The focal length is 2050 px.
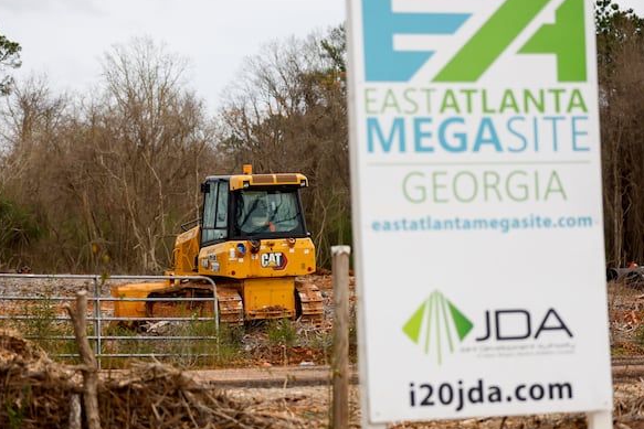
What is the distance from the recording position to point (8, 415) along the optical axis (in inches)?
542

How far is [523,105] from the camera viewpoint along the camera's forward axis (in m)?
12.5

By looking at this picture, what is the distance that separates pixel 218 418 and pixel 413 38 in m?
3.42

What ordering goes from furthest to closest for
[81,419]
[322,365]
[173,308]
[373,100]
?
[173,308] > [322,365] > [81,419] > [373,100]

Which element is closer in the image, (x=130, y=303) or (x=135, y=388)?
(x=135, y=388)

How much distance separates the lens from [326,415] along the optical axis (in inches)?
625

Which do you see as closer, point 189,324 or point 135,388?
point 135,388

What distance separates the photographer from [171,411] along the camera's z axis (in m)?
14.2

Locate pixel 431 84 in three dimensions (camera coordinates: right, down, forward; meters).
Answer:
(0.65, -0.77, 12.16)

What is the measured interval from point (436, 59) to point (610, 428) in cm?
256

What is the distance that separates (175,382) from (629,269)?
157ft

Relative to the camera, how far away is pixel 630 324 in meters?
37.2

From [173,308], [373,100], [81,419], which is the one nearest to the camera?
[373,100]

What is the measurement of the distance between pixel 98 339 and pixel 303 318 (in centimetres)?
824

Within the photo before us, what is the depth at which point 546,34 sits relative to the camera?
496 inches

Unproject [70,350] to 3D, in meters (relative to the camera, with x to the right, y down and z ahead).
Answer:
(-3.16, 1.71, 25.75)

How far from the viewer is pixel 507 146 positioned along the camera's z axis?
40.7 feet

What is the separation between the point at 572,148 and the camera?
41.3 ft

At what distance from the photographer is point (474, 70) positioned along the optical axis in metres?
12.3

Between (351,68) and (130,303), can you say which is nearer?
(351,68)

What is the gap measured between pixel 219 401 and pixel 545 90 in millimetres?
3583

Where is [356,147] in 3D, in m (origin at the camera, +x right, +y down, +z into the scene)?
(0.20, -0.39, 11.86)

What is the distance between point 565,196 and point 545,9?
116 cm
